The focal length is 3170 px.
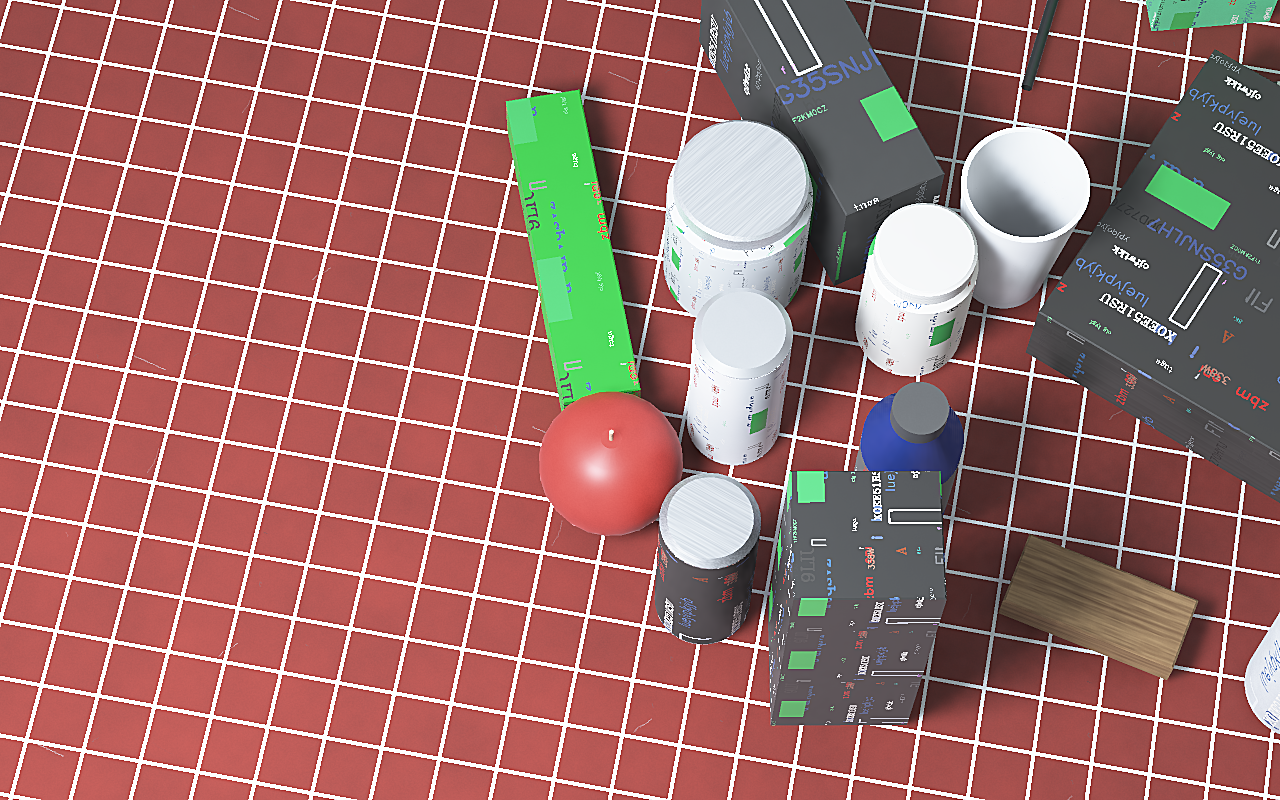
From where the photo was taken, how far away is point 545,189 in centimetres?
182.0

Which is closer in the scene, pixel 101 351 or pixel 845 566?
pixel 845 566

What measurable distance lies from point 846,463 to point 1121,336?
17.0cm

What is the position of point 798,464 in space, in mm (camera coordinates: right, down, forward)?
(90, 37, 1798)

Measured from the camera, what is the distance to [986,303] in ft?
6.019

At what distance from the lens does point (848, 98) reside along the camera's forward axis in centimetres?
178.1

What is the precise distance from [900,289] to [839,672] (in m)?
0.217

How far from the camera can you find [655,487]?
1.728m

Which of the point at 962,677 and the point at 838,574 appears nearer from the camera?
the point at 838,574

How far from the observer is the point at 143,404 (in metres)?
1.806

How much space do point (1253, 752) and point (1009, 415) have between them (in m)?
0.235

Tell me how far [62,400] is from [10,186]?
0.464ft

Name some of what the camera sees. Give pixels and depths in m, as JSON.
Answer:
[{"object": "cup", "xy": [1024, 203], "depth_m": 1.819}, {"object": "block", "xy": [1098, 607], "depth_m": 1.744}]

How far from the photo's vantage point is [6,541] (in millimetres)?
1773

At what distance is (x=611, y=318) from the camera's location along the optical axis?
1790 mm

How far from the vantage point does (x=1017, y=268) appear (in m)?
1.770

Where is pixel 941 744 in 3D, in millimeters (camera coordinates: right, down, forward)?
(165, 189, 1736)

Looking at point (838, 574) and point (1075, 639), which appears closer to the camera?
point (838, 574)
